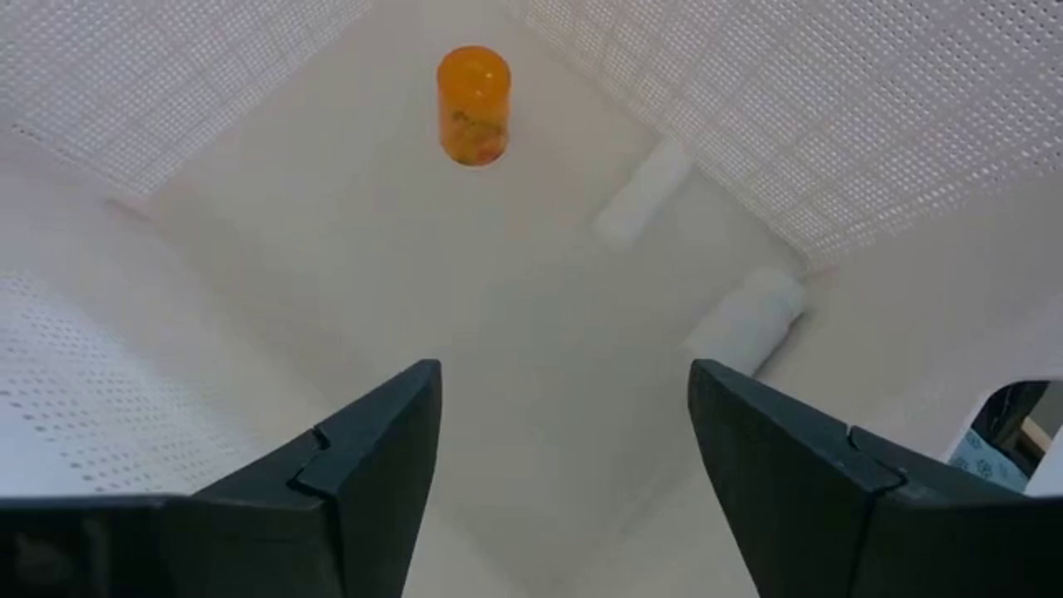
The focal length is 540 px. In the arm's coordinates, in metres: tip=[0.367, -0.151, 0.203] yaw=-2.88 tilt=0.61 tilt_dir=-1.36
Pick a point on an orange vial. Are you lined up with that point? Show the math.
Orange vial: at (470, 102)
Going straight down, the gripper lands at: (534, 420)
Gap right in the image: about -0.037 m
Gap up in the image: about 0.154 m
Image right, in the arm's axes = (cos(yaw), sin(yaw)) = (cos(-2.88), sin(-2.88)) = (-0.966, -0.259)
Image up, in the arm's axes = (-sin(yaw), cos(yaw)) = (0.259, -0.966)
Move = gap right * image right + gap up * image up = -0.037 * (-0.966, -0.259) + 0.154 * (0.259, -0.966) = (0.076, -0.139) m
Goal = tip + move = (0.367, -0.151) + (0.076, -0.139) = (0.443, -0.290) m
Length of the move = sqrt(0.076^2 + (-0.139)^2) = 0.158 m
Lined up (within 0.02 m)? 0.158 >= 0.02, so no
